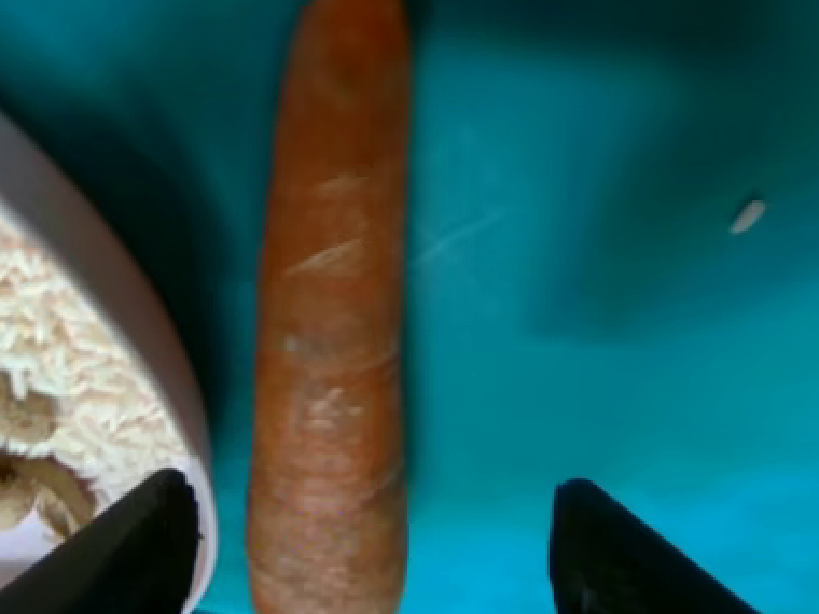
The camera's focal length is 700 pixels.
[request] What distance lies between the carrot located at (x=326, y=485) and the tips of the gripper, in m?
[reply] 0.007
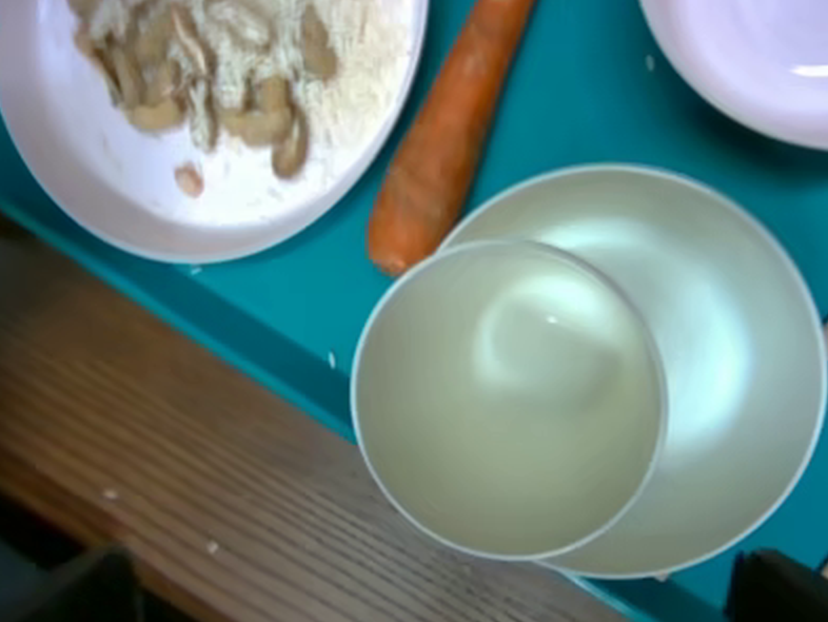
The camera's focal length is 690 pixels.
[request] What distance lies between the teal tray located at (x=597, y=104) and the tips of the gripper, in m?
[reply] 0.186
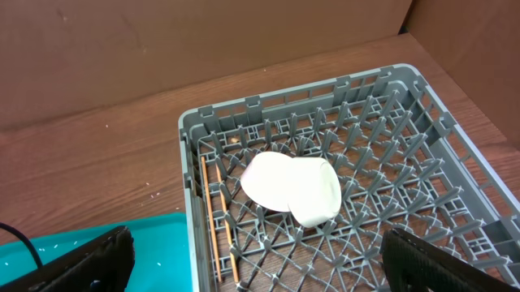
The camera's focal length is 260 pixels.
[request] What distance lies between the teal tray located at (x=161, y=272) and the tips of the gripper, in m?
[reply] 0.446
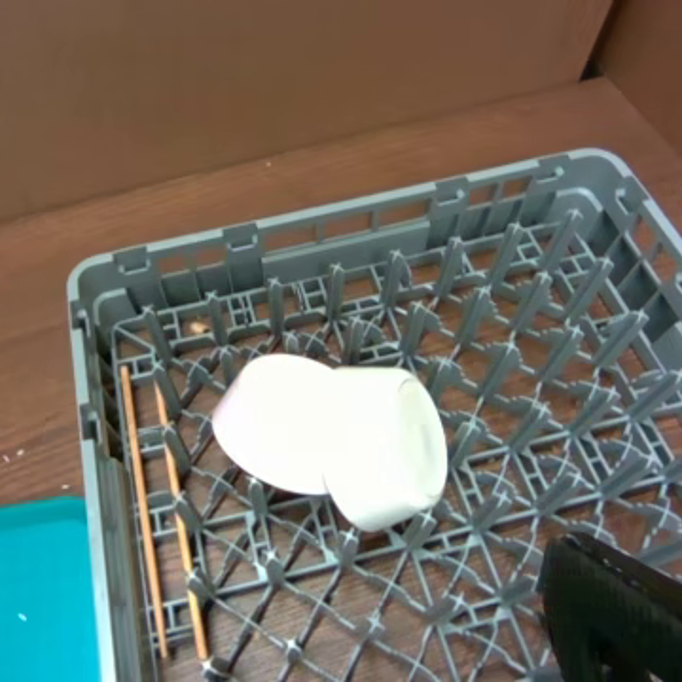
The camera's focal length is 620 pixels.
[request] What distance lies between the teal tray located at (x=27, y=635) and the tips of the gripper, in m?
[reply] 0.446
